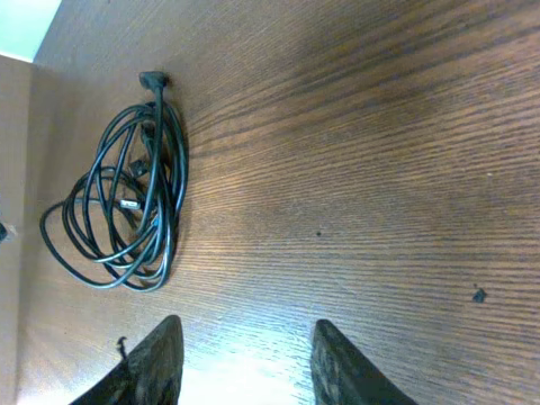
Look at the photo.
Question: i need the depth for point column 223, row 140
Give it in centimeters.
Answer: 25.7

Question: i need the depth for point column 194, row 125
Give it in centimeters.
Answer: 28.6

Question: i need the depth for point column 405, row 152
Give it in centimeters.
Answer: 15.9

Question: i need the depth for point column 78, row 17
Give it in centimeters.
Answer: 57.9

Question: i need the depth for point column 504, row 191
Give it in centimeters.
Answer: 13.2

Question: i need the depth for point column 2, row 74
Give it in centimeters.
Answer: 83.2

